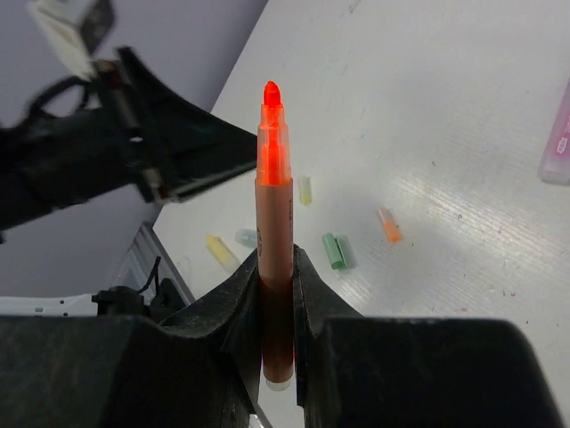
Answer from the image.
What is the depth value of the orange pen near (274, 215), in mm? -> roughly 97mm
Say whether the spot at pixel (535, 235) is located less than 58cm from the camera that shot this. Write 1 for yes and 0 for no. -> 1
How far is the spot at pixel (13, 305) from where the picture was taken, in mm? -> roughly 425mm
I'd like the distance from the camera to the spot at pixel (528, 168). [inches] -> roughly 12.0in
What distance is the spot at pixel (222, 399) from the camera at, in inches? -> roughly 2.6in
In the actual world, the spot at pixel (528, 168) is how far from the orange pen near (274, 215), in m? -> roughly 0.300m
